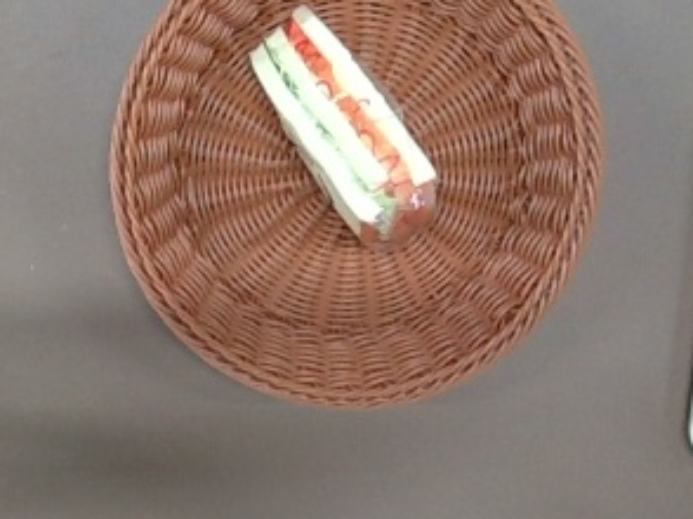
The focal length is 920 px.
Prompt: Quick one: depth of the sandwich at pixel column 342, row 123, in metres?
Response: 0.512 metres

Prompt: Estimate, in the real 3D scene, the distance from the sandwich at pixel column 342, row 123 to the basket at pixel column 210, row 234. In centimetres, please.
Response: 13.6 centimetres

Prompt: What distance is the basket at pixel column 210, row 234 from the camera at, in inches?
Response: 23.6 inches

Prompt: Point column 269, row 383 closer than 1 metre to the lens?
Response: yes

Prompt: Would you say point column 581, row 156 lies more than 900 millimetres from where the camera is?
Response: no

